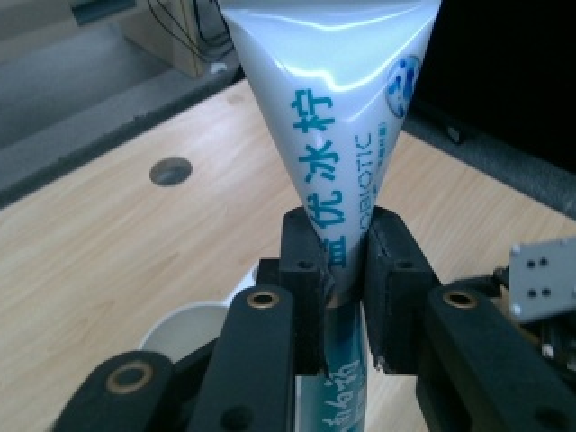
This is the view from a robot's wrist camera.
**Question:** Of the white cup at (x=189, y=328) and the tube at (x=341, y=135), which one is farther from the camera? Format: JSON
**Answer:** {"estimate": "white cup"}

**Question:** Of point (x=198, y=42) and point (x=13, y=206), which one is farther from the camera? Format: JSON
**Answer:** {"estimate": "point (x=198, y=42)"}

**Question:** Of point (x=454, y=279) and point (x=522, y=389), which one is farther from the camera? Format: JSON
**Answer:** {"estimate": "point (x=454, y=279)"}

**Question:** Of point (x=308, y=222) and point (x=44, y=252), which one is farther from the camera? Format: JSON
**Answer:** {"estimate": "point (x=44, y=252)"}

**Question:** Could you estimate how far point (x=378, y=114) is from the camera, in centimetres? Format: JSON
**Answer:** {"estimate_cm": 7.5}

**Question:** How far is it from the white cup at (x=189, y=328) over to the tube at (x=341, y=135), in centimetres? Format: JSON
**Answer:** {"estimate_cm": 21.5}

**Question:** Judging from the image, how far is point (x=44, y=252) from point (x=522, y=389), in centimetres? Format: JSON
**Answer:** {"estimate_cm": 44.3}

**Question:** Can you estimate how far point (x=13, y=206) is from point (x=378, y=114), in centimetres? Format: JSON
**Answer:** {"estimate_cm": 48.4}

